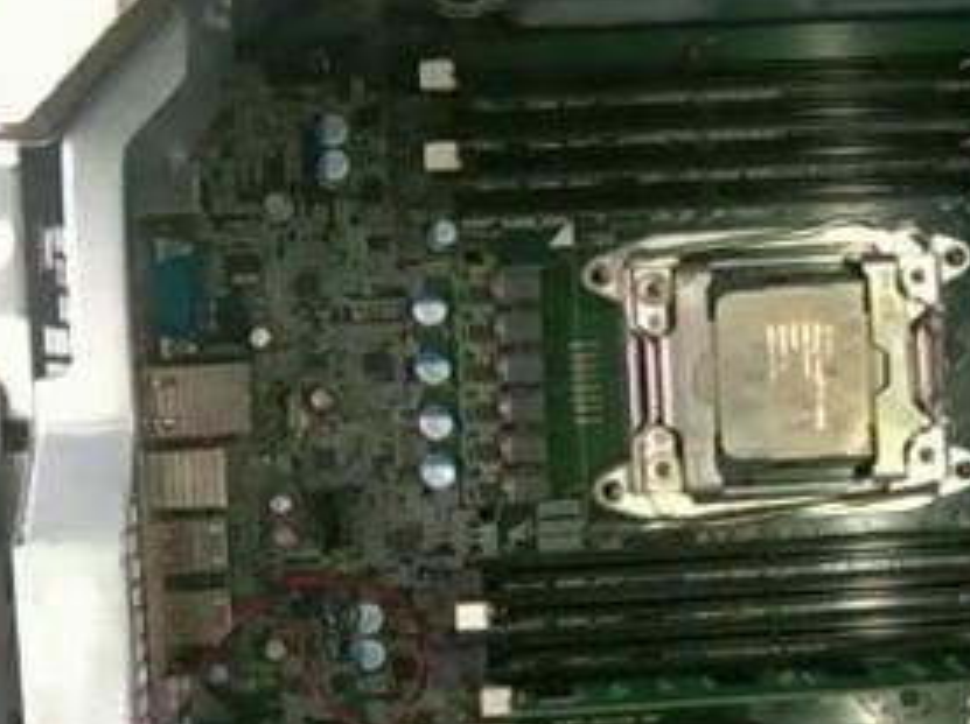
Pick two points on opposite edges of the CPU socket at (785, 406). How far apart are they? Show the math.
Real size: about 7.3 cm
Endpoints: (777, 230), (790, 513)
Size in the image = sqrt((790 - 777)^2 + (513 - 230)^2) = 283 px
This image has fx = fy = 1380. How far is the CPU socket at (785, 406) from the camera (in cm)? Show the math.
Distance = focal length * real size / size in the image = 1380 * 7.3 / 283 = 35.6 cm
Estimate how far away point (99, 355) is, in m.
0.22
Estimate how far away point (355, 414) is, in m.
0.36
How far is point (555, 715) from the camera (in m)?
0.36
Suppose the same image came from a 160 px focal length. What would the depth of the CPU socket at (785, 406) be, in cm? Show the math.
Distance = focal length * real size / size in the image = 160 * 7.3 / 283 = 4.1 cm
